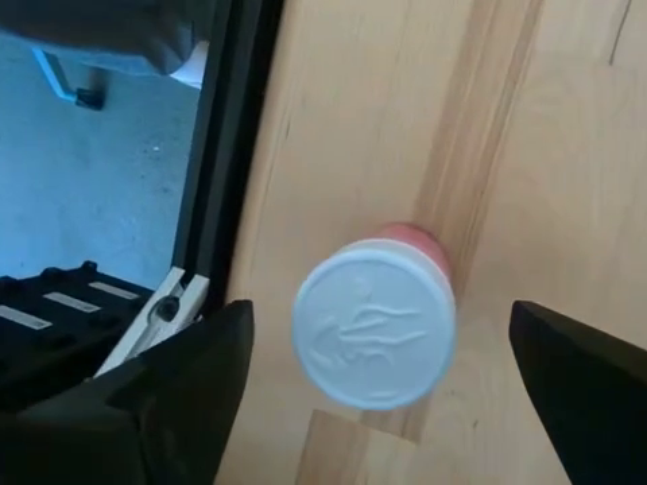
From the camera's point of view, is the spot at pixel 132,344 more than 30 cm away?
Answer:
No
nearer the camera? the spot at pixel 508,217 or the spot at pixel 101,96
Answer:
The spot at pixel 508,217
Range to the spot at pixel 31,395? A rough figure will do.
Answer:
Roughly 26 cm
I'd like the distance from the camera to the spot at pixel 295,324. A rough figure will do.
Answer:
Roughly 11 cm
